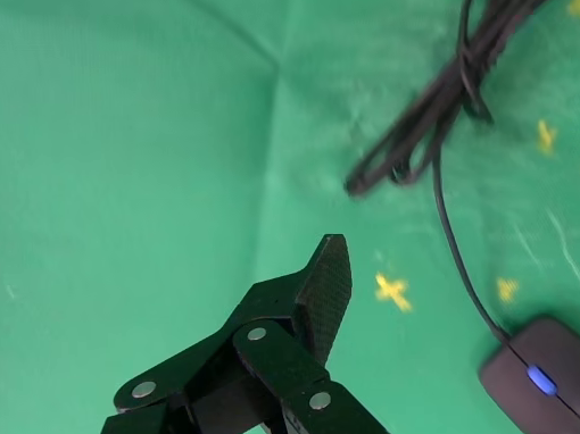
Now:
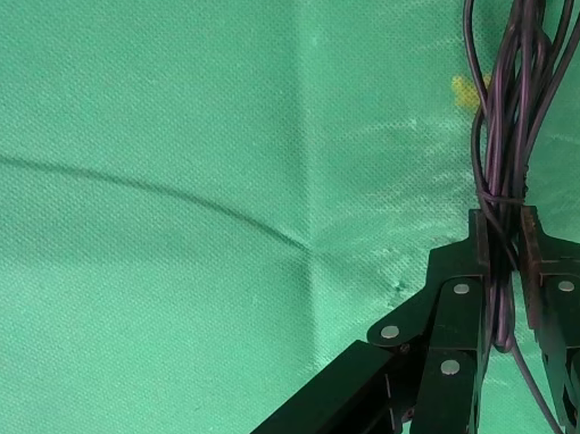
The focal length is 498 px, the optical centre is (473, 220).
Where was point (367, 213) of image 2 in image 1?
[343, 42]
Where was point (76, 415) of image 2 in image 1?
[9, 184]
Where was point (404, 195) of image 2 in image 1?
[379, 34]
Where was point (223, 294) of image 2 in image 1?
[188, 91]
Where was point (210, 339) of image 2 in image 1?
[167, 133]
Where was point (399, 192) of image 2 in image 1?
[376, 29]
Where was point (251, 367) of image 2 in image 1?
[204, 170]
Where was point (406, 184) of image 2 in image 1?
[383, 23]
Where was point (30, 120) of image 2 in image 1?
out of view
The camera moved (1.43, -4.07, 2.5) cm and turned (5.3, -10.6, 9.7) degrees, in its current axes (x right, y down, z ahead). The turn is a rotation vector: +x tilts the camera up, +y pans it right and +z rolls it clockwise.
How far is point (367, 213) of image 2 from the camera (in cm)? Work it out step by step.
In image 1: (343, 42)
Lens distortion: small
Without the rotation = (343, 42) rotated by (-5.3, 10.6, -9.7) degrees = (417, 113)
Disparity in y = 113 − 213 = -100 px
Pixels from centre = 113 − 220 = -107 px
Depth = (focal length × move down − pixels from centre × move ahead) ÷ disparity = (498 × (-4.07) − (-107) × 2.5) ÷ (-100) = (-2026.86 − (-267.5)) ÷ (-100) = -1759.36 ÷ (-100) = 17.6 cm
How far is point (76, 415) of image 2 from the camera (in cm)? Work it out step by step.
In image 1: (9, 184)
Lens distortion: small
Without the rotation = (9, 184) rotated by (-5.3, 10.6, -9.7) degrees = (160, 293)
Disparity in y = 293 − 415 = -122 px
Pixels from centre = 293 − 220 = 73 px
Depth = (focal length × move down − pixels from centre × move ahead) ÷ disparity = (498 × (-4.07) − 73 × 2.5) ÷ (-122) = (-2026.86 − 182.5) ÷ (-122) = -2209.36 ÷ (-122) = 18.1 cm
